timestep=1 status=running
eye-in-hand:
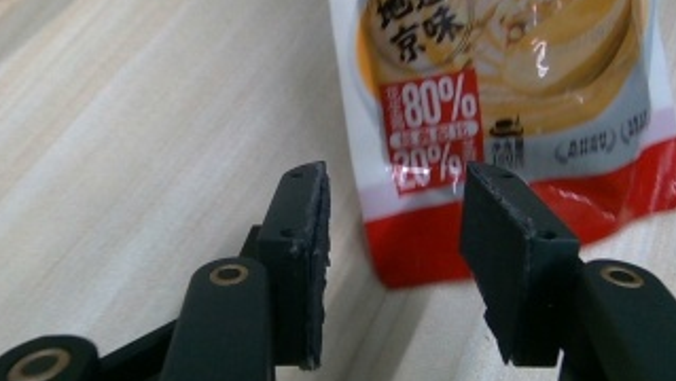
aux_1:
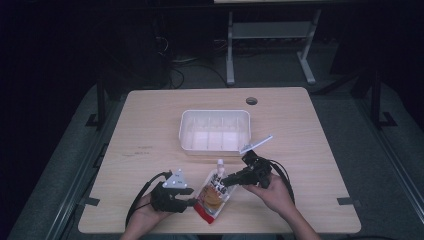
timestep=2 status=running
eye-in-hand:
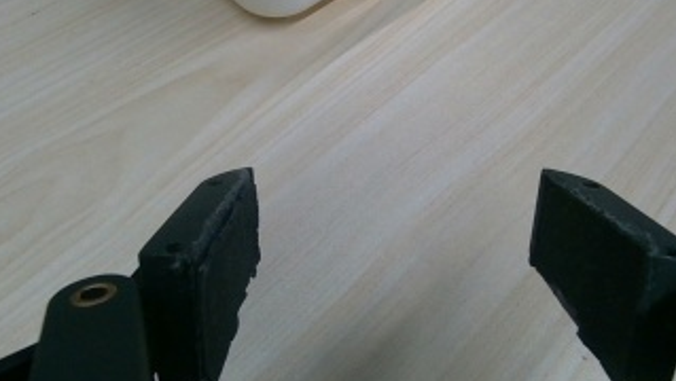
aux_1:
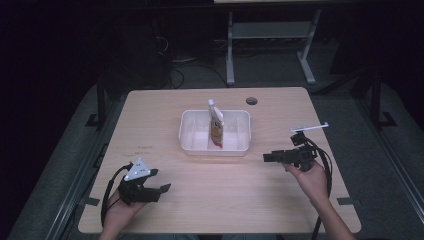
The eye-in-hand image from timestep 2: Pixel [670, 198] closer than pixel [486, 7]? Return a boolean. True
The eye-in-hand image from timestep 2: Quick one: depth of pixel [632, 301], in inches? 2.8
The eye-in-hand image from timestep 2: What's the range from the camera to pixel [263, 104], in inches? 7.5
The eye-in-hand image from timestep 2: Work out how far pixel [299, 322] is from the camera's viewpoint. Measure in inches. 5.8
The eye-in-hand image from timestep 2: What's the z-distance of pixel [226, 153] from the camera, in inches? 7.1
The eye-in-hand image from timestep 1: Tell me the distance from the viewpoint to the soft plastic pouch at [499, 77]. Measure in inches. 4.5
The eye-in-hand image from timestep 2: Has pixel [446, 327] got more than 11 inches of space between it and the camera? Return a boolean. False
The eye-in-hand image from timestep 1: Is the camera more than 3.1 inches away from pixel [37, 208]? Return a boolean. True
